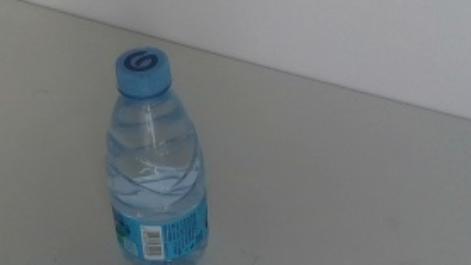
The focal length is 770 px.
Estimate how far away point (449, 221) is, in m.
0.56
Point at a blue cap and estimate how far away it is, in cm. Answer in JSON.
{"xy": [141, 67], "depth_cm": 43.7}
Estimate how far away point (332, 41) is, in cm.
65.7
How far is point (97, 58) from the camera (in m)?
0.74
